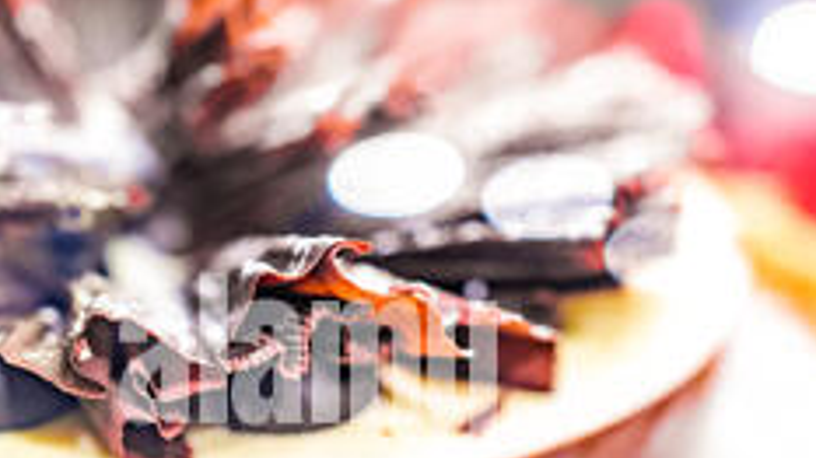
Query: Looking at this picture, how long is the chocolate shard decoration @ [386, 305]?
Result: ~5.3 centimetres
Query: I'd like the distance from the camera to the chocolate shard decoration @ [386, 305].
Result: ~35.1 centimetres
